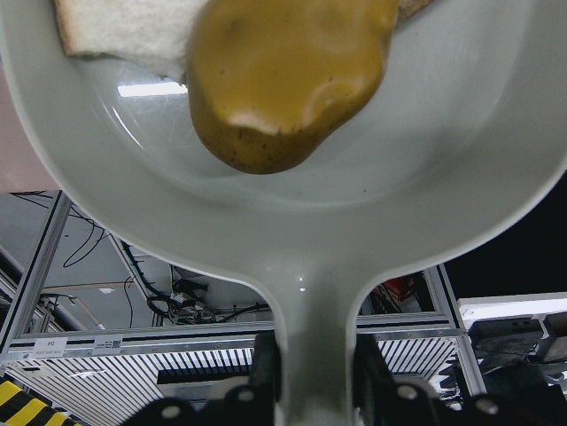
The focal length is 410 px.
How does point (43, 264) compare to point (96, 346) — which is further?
point (43, 264)

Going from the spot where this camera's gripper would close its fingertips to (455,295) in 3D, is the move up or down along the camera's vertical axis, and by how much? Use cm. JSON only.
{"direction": "down", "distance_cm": 16.1}

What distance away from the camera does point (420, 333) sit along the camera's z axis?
1031 mm

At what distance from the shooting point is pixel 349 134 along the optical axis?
20.2cm

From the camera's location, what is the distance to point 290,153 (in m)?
0.15

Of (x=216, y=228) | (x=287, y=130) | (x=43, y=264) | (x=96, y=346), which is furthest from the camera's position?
(x=43, y=264)

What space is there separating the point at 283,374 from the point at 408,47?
15.4 centimetres

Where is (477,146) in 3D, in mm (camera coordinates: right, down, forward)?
(92, -32, 197)

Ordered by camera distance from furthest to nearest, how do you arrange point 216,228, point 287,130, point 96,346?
point 96,346 → point 216,228 → point 287,130

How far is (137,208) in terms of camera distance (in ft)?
0.55

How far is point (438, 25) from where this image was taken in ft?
0.62

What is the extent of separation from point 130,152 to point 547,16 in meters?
0.19

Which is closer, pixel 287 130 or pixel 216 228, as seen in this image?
pixel 287 130

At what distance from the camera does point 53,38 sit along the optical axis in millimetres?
172

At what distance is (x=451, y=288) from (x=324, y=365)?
107.7cm

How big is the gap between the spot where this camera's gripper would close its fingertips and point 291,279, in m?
0.03

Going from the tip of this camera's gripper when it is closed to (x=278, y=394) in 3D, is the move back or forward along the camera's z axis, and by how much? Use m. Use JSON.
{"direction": "back", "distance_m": 0.028}

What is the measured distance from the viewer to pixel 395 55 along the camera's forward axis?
0.637 feet

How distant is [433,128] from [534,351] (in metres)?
1.31

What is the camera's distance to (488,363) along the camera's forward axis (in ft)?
4.24

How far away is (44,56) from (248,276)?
12.0cm

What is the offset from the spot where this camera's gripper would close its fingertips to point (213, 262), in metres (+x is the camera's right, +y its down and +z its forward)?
(-0.040, -0.038, 0.003)

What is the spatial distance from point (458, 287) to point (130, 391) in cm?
97.1

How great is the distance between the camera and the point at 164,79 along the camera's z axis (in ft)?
0.64

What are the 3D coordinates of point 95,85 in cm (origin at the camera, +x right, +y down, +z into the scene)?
(-8.6, -5.8, 18.7)

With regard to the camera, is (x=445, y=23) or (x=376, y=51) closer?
(x=376, y=51)

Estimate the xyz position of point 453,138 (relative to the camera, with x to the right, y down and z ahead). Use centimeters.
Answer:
(8.3, -3.6, 20.3)
